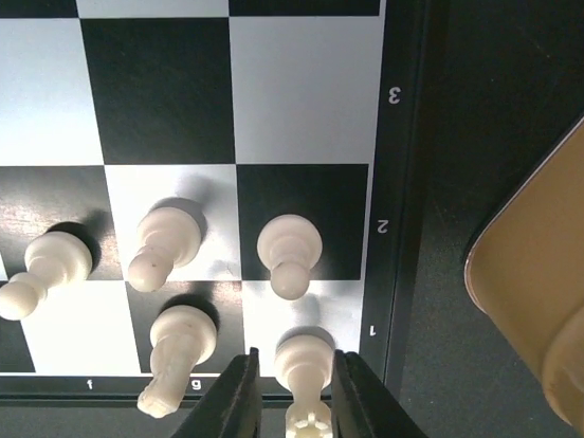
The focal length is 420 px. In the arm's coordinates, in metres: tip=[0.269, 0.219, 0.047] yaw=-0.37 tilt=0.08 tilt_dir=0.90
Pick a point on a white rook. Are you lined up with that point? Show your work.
White rook: pixel (307, 398)
Where the gripper would land: (294, 321)
Offset right in the picture ≈ 0.003 m
Offset up in the picture ≈ -0.010 m
Picture right, in the arm's axes = (cos(yaw), sin(yaw)) = (cos(-0.37), sin(-0.37)) = (0.932, -0.362)
Picture up, in the arm's axes = (-sin(yaw), cos(yaw)) = (0.362, 0.932)
Move = offset right · picture right + offset up · picture up = 0.003 · (0.932, -0.362) + (-0.010) · (0.362, 0.932) = (-0.001, -0.010) m
Target = tip + move = (0.269, 0.219) + (-0.001, -0.010) = (0.268, 0.209) m
Distance to move = √((-0.001)² + (-0.010)²) = 0.010 m
Lined up (within 0.02 m)? 0.010 < 0.02, so yes
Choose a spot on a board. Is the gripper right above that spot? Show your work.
Board: pixel (299, 80)
Where the gripper would land: (294, 321)
Offset right in the picture ≈ 0.001 m
Offset up in the picture ≈ 0.064 m
Picture right, in the arm's axes = (cos(yaw), sin(yaw)) = (cos(-0.37), sin(-0.37)) = (0.932, -0.362)
Picture up, in the arm's axes = (-sin(yaw), cos(yaw)) = (0.362, 0.932)
Move = offset right · picture right + offset up · picture up = 0.001 · (0.932, -0.362) + 0.064 · (0.362, 0.932) = (0.024, 0.059) m
Target = tip + move = (0.269, 0.219) + (0.024, 0.059) = (0.293, 0.278) m
Distance to move = √(0.024² + 0.059²) = 0.064 m
Lined up (within 0.02 m)? 0.064 ≥ 0.02, so no
